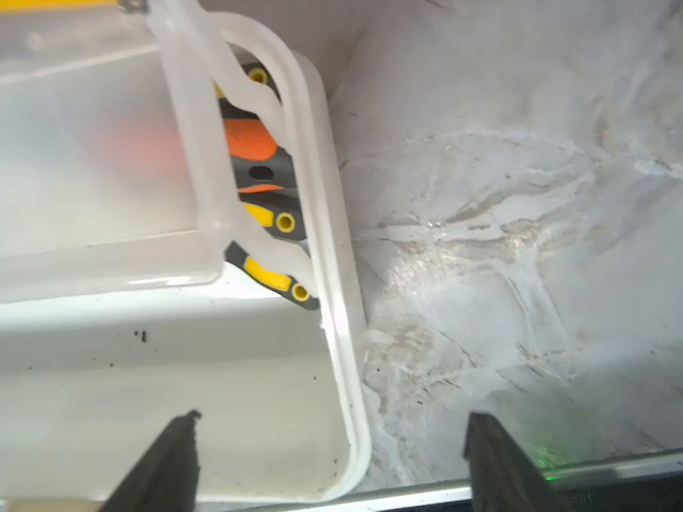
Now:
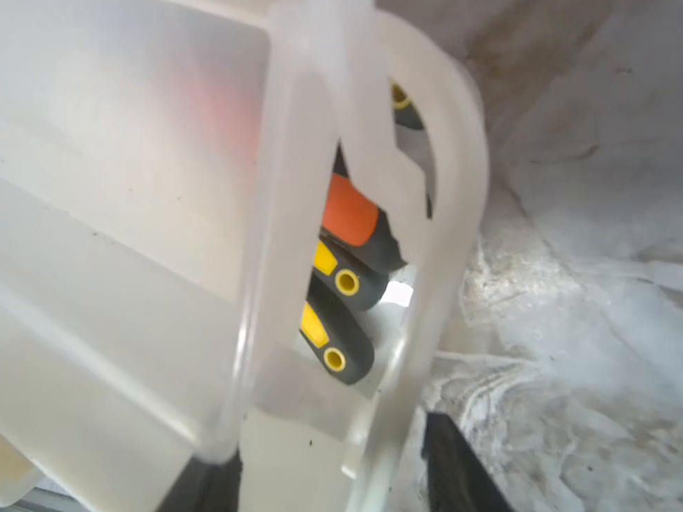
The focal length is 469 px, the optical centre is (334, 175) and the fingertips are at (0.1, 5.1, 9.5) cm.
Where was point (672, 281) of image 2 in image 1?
[398, 236]
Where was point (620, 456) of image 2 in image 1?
[392, 355]
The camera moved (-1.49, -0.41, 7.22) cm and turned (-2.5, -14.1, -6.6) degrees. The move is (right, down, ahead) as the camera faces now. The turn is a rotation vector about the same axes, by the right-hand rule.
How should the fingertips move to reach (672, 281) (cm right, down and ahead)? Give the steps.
In image 1: (398, 236)
Lens distortion: small
With the camera's turn undone = (398, 236) rotated by (2.5, 14.1, 6.6) degrees = (514, 233)
Parallax in x = 514 - 672 = -158 px
Pixels from centre = 514 - 334 = 180 px
Depth = (focal length * move right - pixels from centre * move ahead) / parallax = (469 * (-1.49) - 180 * 7.22) / (-158) = (-698.81 - 1299.6) / (-158) = -1998.41 / (-158) = 12.6 cm
Right of the camera ~ 9.1 cm
Down from the camera ~ 2.7 cm
From the fingertips = (right, down, depth) - fingertips = (9.1, 2.7, 12.6) - (0.1, 5.1, 9.5) = (9.0, -2.4, 3.1) cm
Would the fingertips close on that exact spot? no
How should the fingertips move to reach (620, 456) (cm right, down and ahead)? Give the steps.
In image 1: (392, 355)
Lens distortion: small
With the camera's turn undone = (392, 355) rotated by (2.5, 14.1, 6.6) degrees = (492, 354)
Parallax in x = 492 - 620 = -128 px
Pixels from centre = 492 - 334 = 158 px
Depth = (focal length * move right - pixels from centre * move ahead) / parallax = (469 * (-1.49) - 158 * 7.22) / (-128) = (-698.81 - 1140.76) / (-128) = -1839.57 / (-128) = 14.4 cm
Right of the camera ~ 8.8 cm
Down from the camera ~ 8.1 cm
From the fingertips = (right, down, depth) - fingertips = (8.8, 8.1, 14.4) - (0.1, 5.1, 9.5) = (8.7, 3.0, 4.9) cm
Would the fingertips close on that exact spot? no
